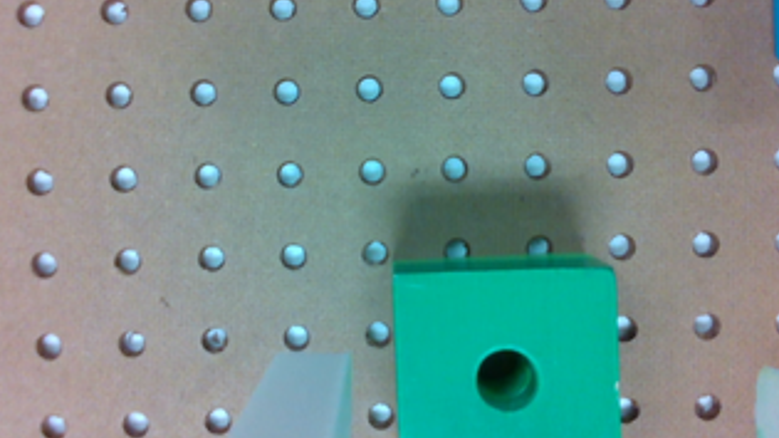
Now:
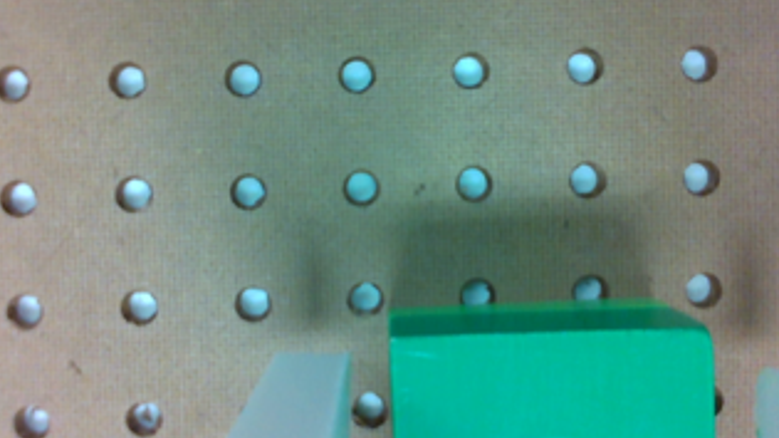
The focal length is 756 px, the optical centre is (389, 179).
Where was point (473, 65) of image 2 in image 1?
[454, 81]
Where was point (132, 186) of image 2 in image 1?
[206, 170]
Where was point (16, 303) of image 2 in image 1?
[121, 255]
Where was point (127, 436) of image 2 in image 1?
[202, 353]
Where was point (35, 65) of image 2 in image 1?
[136, 81]
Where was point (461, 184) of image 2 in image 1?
[445, 169]
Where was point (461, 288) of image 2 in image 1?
[445, 245]
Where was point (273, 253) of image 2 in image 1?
[308, 219]
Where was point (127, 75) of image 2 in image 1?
[202, 89]
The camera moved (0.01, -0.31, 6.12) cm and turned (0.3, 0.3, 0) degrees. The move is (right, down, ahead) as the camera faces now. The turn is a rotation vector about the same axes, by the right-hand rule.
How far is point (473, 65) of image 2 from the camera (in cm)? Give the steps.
Match in image 1: (454, 81)
Lens distortion: small
Without the rotation = (454, 81) rotated by (-0.3, -0.3, 0) degrees = (450, 85)
Shift in x = 450 − 473 = -23 px
Pixels from centre = 450 − 389 = 61 px
Depth = (focal length × move right − pixels from centre × move ahead) ÷ shift = (756 × 0.01 − 61 × 6.12) ÷ (-23) = (7.56 − 373.32) ÷ (-23) = -365.76 ÷ (-23) = 15.9 cm
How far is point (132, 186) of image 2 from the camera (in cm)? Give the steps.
Match in image 1: (206, 170)
Lens distortion: small
Without the rotation = (206, 170) rotated by (-0.3, -0.3, 0) degrees = (202, 174)
Shift in x = 202 − 132 = 70 px
Pixels from centre = 202 − 389 = -187 px
Depth = (focal length × move right − pixels from centre × move ahead) ÷ shift = (756 × 0.01 − (-187) × 6.12) ÷ 70 = (7.56 − (-1144.44)) ÷ 70 = 1152 ÷ 70 = 16.5 cm
